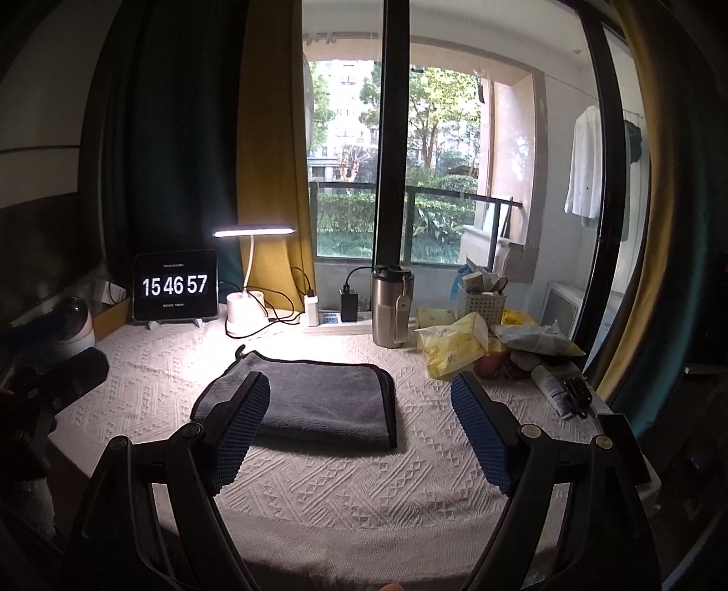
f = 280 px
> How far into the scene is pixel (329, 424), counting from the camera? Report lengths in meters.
Around 0.343 m
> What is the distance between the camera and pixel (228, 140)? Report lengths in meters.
Around 0.527 m
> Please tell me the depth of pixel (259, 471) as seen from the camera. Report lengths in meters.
Around 0.282 m
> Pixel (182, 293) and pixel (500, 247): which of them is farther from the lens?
Pixel (500, 247)
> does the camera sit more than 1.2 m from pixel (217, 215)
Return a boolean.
False
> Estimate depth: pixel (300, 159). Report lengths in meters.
Around 0.544 m
